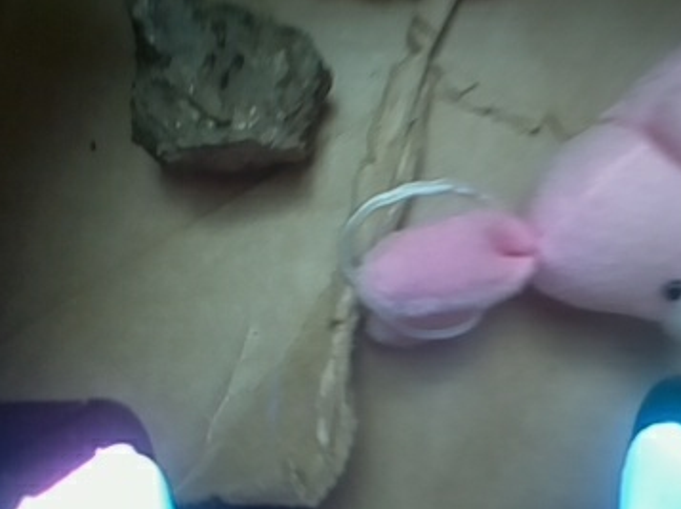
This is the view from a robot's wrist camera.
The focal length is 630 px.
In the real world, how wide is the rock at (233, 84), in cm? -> About 3.3 centimeters.
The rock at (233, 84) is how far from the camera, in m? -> 0.107 meters or so.
